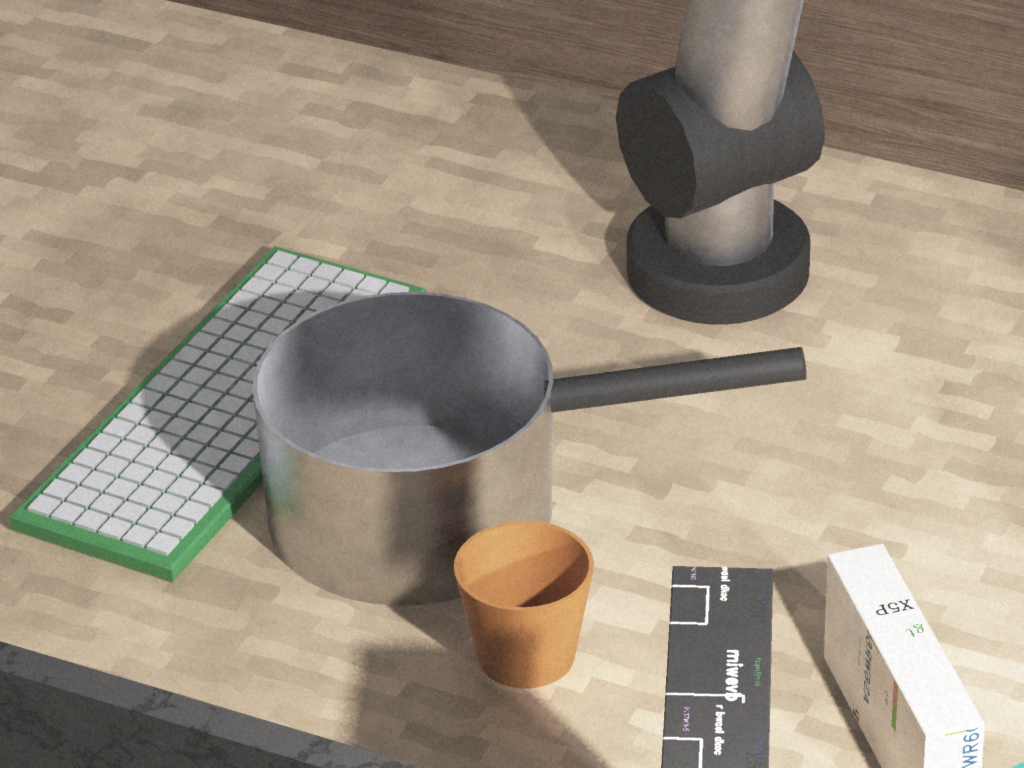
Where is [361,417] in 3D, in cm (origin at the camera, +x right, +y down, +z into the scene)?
(-10.5, 2.3, 251.9)

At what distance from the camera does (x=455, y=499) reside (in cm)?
233.3

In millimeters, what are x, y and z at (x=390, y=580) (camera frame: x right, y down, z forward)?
(-80, 129, 2368)

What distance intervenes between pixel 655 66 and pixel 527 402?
1.900 m

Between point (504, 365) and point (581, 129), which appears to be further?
point (581, 129)

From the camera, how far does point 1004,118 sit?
13.794 ft

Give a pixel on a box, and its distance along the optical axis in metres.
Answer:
[895,668], 2.188 metres

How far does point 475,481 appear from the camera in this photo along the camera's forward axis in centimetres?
233.1

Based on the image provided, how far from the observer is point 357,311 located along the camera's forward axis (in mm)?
2468

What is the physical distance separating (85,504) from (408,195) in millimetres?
448

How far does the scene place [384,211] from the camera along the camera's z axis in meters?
2.754

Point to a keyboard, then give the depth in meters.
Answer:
(187,428), 2.513 meters

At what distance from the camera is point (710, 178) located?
8.350 feet

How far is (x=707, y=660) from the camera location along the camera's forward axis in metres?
1.919

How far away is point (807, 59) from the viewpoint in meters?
4.319

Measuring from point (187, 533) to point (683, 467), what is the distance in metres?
0.347

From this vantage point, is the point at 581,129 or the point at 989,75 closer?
the point at 581,129

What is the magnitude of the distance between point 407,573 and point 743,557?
0.229 meters

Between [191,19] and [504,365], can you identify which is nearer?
[504,365]
